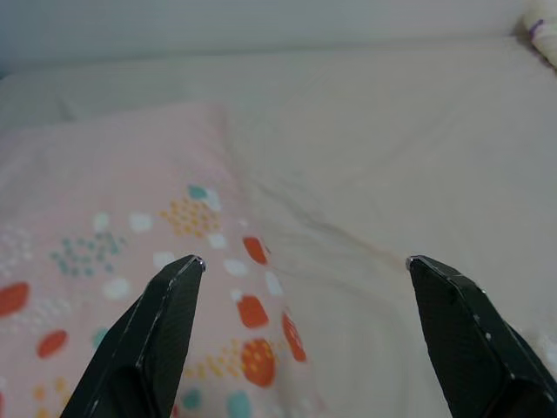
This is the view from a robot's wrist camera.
Prompt: Is it the case that the surface at 418,38 is closer to the camera than the surface at 177,292?
Response: No

Prompt: Is it the case that the surface at 174,308 is closer to the camera than the surface at 539,318?
Response: Yes

Prompt: Is it the case that the surface at 499,396 is closer to the camera than the surface at 60,309?
Response: Yes

Prompt: I'd like the distance from the camera to the surface at 83,240. Answer in a sentence.
Response: Seen from the camera, the surface at 83,240 lies at a depth of 30.9 cm.

Prompt: If you stretched a string from the surface at 418,38 straight to the surface at 83,240, how long would it be? Answer in a sentence.
Response: A straight line from the surface at 418,38 to the surface at 83,240 would be 86.7 cm long.

Prompt: If you stretched a string from the surface at 174,308 straight to the surface at 539,318, how long would it be? Answer in a sentence.
Response: The estimated distance from the surface at 539,318 to the surface at 174,308 is 44.6 cm.

